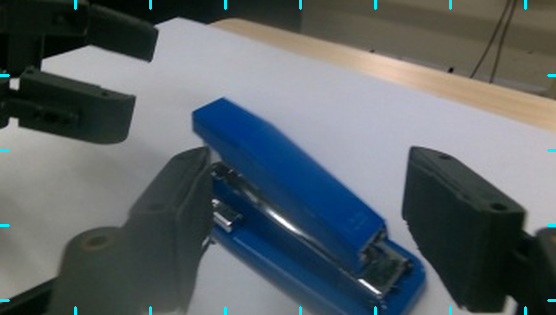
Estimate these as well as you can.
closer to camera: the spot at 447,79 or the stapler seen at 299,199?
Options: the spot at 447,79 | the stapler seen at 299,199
the stapler seen at 299,199
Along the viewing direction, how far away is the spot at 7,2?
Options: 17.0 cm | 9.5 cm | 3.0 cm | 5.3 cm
17.0 cm
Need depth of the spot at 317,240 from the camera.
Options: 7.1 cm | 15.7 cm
15.7 cm
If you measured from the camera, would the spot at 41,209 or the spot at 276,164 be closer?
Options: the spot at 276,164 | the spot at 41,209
the spot at 276,164
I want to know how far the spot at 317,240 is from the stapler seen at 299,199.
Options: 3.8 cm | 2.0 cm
2.0 cm
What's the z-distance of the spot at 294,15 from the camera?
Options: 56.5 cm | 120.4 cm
120.4 cm
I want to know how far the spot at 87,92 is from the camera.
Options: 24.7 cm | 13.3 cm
13.3 cm
